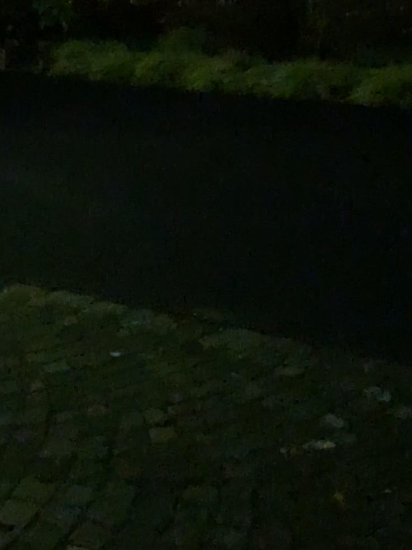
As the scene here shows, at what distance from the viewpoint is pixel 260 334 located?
11.3 feet

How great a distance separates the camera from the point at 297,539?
2.22 meters

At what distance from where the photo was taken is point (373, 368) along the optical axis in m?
3.23

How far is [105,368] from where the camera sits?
305 centimetres

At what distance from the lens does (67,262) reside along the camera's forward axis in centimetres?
404

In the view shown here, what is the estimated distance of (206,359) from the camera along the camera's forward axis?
125 inches

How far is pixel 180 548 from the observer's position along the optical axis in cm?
215

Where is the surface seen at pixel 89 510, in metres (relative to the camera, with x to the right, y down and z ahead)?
(-0.30, 0.60, 2.27)

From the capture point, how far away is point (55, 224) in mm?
4568

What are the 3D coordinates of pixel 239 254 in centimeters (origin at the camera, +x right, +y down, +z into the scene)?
(16, -10, 430)

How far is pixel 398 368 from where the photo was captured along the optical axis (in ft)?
10.6
